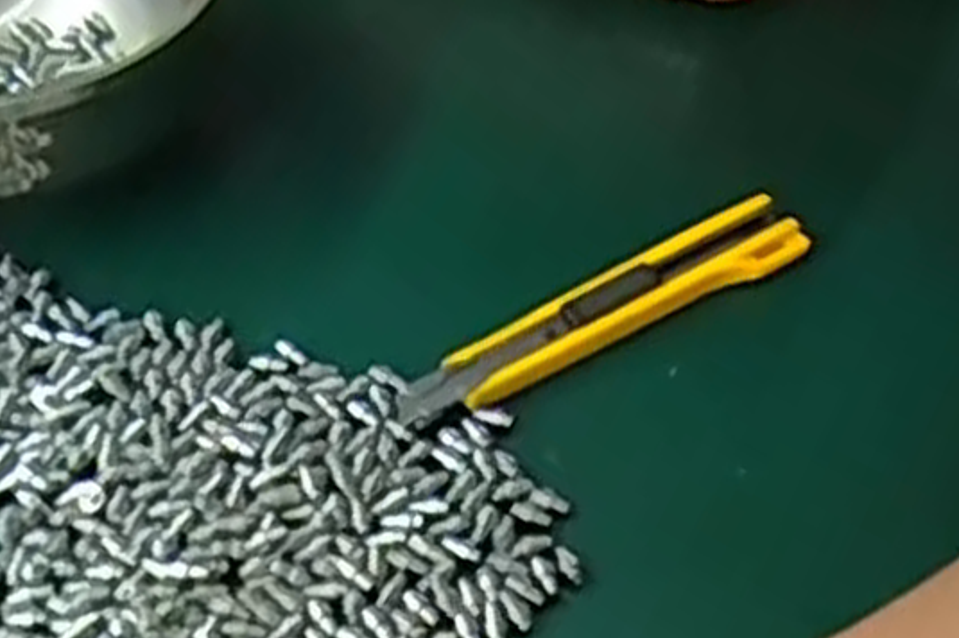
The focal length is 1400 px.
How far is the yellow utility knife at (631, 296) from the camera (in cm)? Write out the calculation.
Edges: (399, 416), (799, 217)
Physical size parallel to the image plane ≈ 12.1 cm
Size in pixels = √((799 − 399)² + (416 − 217)²) = 447 px
Distance = focal length × physical size / size in pixels = 1400 × 12.1 / 447 = 37.9 cm
